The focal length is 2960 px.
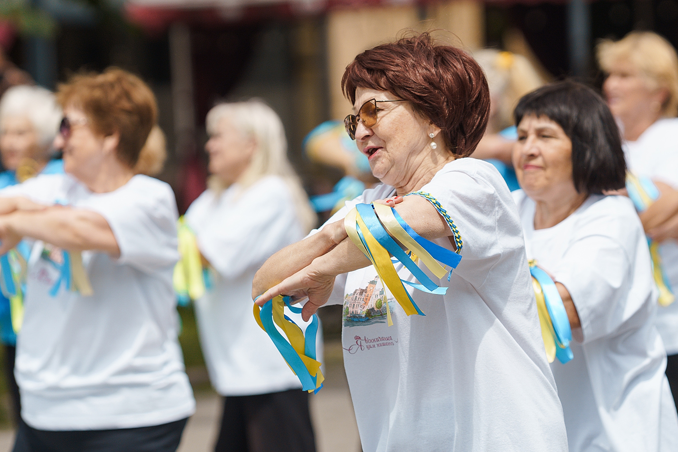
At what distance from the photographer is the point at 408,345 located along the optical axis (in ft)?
19.7

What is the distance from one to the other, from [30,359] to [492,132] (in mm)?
3851

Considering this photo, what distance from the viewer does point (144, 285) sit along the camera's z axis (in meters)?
8.50

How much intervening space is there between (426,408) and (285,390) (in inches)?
206

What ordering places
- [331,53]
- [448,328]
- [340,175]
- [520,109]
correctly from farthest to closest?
[331,53], [340,175], [520,109], [448,328]

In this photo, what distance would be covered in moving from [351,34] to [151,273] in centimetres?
4470

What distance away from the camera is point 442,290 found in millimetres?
5507

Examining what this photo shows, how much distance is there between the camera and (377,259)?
533cm

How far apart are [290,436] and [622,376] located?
13.6 feet

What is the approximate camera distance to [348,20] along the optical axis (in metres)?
53.2

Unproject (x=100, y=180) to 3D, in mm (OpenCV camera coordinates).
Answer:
(-696, -133, 8628)

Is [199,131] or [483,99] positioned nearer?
[483,99]

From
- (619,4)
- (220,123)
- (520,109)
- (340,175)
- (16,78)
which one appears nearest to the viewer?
(520,109)

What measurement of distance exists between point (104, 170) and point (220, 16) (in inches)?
1310

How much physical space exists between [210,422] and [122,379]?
10.3 metres

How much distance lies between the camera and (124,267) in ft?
27.6

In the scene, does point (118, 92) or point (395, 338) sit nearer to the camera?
point (395, 338)

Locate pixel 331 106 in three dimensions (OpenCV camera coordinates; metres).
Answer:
(-0.14, -2.17, 53.56)

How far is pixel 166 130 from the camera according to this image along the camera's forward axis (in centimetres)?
5014

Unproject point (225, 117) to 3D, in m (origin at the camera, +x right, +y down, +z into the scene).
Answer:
(-0.44, -0.42, 11.48)

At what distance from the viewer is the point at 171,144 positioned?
4835cm

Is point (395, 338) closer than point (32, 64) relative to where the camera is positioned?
Yes

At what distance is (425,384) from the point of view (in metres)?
5.96
